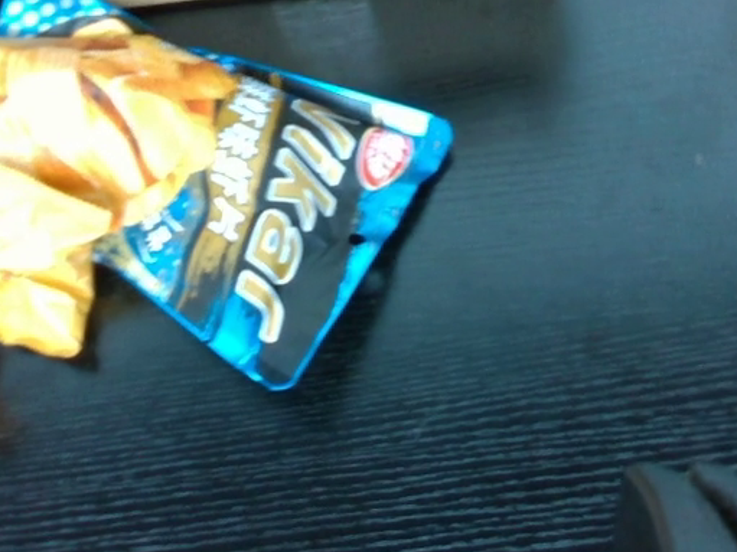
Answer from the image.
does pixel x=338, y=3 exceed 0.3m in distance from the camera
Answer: Yep.
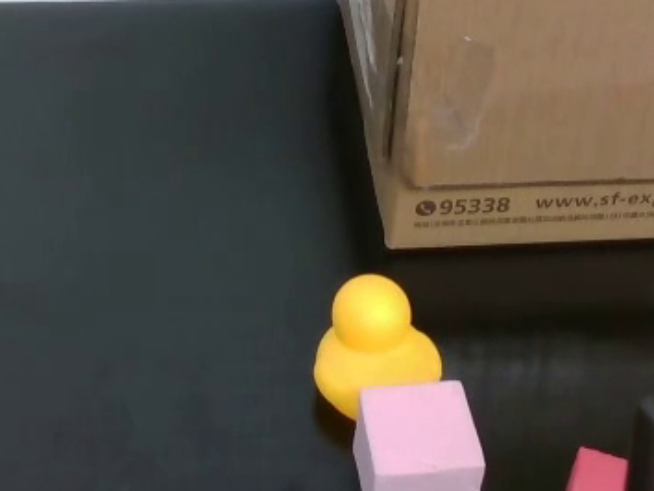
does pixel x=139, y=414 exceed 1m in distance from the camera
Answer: Nope.
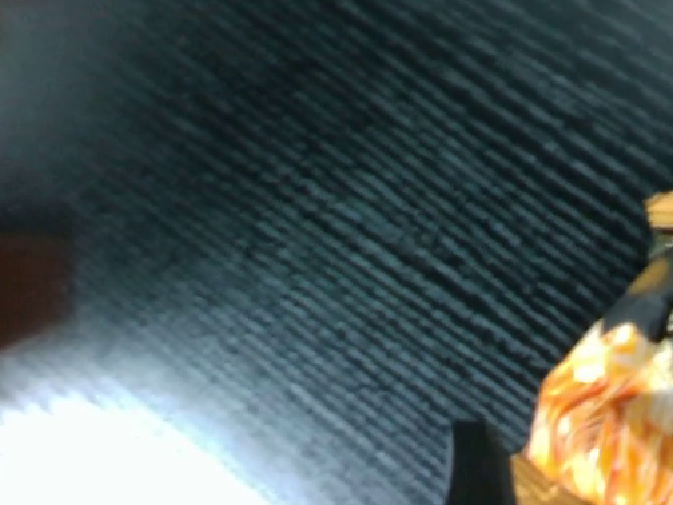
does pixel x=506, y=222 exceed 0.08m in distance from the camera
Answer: Yep.
